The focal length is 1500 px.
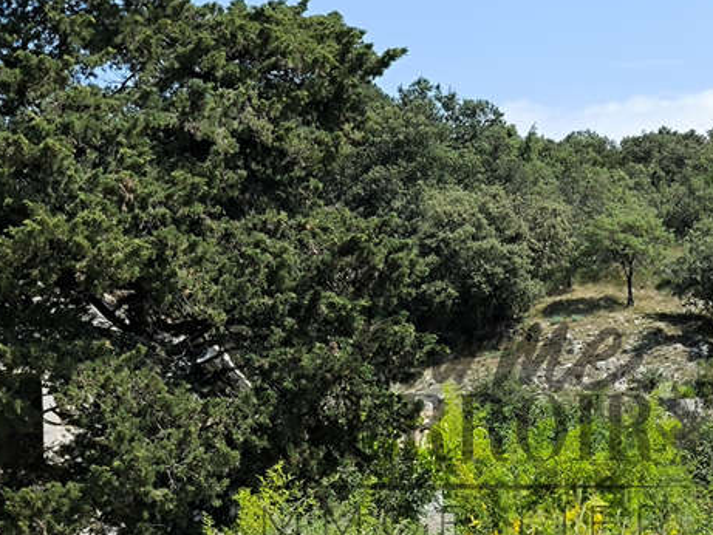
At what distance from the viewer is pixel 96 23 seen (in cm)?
1861

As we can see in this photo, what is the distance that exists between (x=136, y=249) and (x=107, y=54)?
2878 mm

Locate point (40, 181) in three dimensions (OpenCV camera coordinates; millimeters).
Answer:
(-3502, -939, 17109)

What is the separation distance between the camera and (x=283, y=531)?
1542cm

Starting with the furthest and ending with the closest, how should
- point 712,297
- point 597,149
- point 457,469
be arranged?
point 597,149 > point 712,297 > point 457,469

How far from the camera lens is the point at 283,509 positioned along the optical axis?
1570cm

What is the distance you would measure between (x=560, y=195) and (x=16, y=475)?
137 ft

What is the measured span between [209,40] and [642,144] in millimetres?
54731

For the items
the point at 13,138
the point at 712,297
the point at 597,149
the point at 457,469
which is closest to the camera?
the point at 13,138

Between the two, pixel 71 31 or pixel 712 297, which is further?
pixel 712 297

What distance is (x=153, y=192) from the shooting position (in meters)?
17.5

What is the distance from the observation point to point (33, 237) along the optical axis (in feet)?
53.3

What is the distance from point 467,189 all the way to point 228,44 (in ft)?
113

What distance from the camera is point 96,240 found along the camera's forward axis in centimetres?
1660

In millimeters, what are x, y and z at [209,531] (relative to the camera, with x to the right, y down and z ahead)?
(-1596, 2863, 16243)

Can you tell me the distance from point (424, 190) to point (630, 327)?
27.4 ft

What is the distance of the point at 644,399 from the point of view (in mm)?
40163

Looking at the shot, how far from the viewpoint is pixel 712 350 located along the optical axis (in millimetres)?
46648

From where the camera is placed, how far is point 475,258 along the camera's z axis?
48.4 meters

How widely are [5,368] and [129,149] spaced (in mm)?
2894

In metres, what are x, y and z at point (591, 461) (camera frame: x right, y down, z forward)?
(3.12, 2.57, 19.63)

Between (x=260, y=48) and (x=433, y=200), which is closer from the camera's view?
(x=260, y=48)

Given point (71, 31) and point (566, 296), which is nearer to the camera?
point (71, 31)
